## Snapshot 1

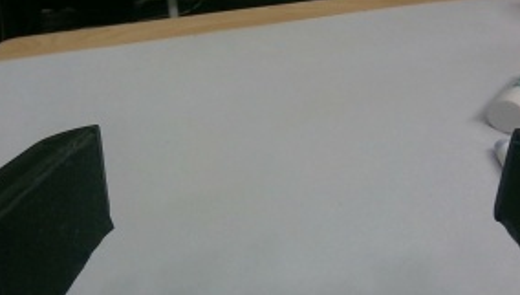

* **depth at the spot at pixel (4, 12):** 1257 millimetres
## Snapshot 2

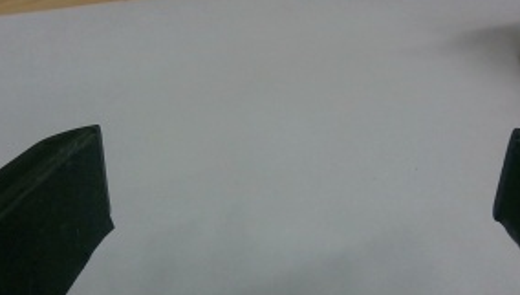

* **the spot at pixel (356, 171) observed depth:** 219 millimetres
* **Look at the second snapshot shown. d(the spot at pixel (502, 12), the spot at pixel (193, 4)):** 301 millimetres
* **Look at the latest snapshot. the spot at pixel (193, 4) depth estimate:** 354 millimetres
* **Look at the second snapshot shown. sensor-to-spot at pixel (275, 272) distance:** 175 millimetres
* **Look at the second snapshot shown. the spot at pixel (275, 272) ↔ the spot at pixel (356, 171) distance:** 76 millimetres
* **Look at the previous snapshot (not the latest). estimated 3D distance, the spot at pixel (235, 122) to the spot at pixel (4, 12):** 1326 millimetres
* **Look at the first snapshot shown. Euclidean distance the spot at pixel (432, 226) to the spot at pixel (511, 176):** 143 millimetres
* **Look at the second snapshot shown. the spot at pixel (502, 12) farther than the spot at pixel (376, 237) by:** 192 millimetres
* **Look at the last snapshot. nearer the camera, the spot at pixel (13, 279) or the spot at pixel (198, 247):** The spot at pixel (13, 279)
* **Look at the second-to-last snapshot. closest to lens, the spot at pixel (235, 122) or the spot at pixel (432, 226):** The spot at pixel (432, 226)
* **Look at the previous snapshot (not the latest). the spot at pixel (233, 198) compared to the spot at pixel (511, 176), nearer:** The spot at pixel (511, 176)
